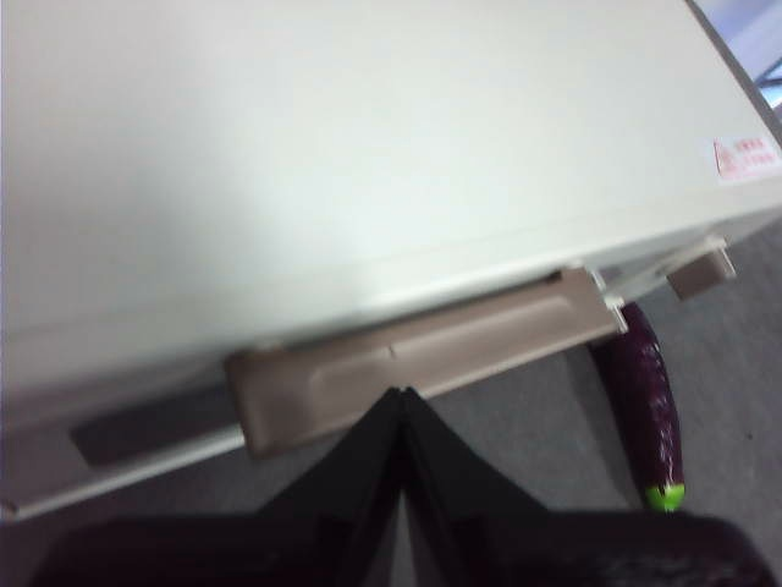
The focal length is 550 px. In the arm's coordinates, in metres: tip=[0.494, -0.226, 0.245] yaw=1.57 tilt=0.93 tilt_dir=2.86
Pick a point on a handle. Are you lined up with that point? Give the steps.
Handle: pixel (428, 356)
Where the gripper would land if it went straight down: (377, 449)
Error right in the image ≈ 0.020 m
Error up in the image ≈ 0.033 m
Image right, in the arm's axes = (cos(yaw), sin(yaw)) = (cos(1.57), sin(1.57)) = (0.001, 1.000)
Image up, in the arm's axes = (-sin(yaw), cos(yaw)) = (-1.000, 0.001)
Move = error right × image right + error up × image up = 0.020 × (0.001, 1.000) + 0.033 × (-1.000, 0.001) = (-0.033, 0.020) m
Target = tip + move = (0.494, -0.226) + (-0.033, 0.020) = (0.461, -0.206) m
Length of the move = √((-0.033)² + 0.020²) = 0.039 m
Lined up (within 0.02 m)? 0.039 ≥ 0.02, so no
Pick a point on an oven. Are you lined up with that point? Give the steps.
Oven: pixel (342, 159)
Where the gripper would land if it went straight down: (377, 449)
Error right in the image ≈ -0.015 m
Error up in the image ≈ 0.087 m
Image right, in the arm's axes = (cos(yaw), sin(yaw)) = (cos(1.57), sin(1.57)) = (0.001, 1.000)
Image up, in the arm's axes = (-sin(yaw), cos(yaw)) = (-1.000, 0.001)
Move = error right × image right + error up × image up = -0.015 × (0.001, 1.000) + 0.087 × (-1.000, 0.001) = (-0.087, -0.015) m
Target = tip + move = (0.494, -0.226) + (-0.087, -0.015) = (0.407, -0.241) m
Length of the move = √((-0.087)² + (-0.015)²) = 0.088 m
Lined up (within 0.02 m)? 0.088 ≥ 0.02, so no
